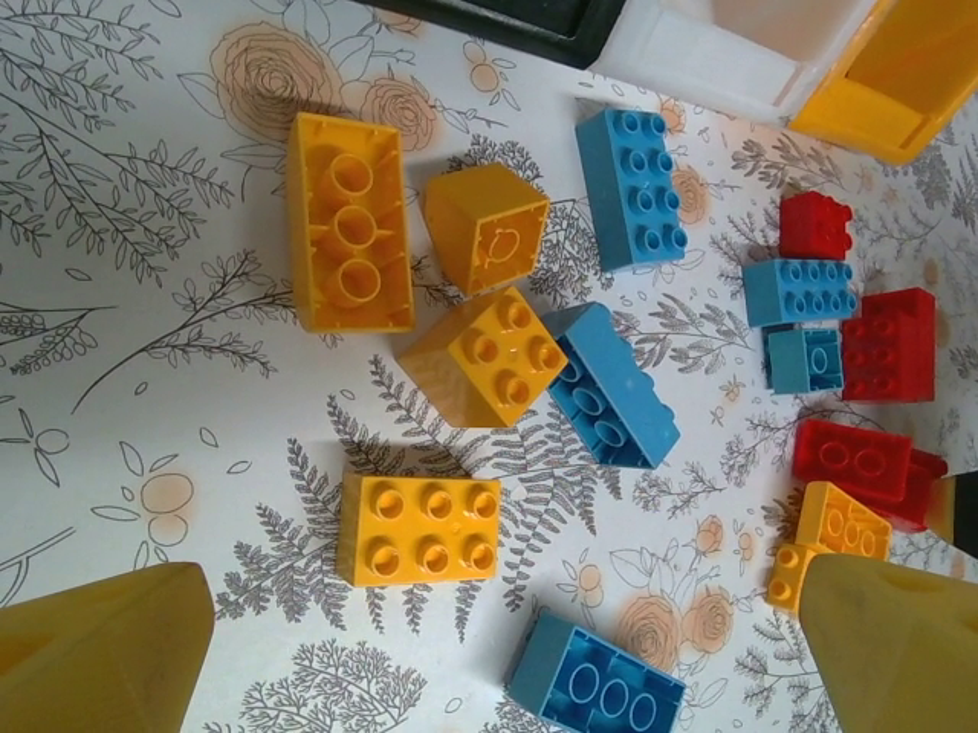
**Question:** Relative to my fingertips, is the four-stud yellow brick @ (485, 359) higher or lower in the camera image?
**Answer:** Higher.

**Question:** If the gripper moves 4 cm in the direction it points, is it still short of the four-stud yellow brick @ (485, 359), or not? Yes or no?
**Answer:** Yes.

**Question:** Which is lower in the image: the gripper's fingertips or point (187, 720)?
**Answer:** Point (187, 720).

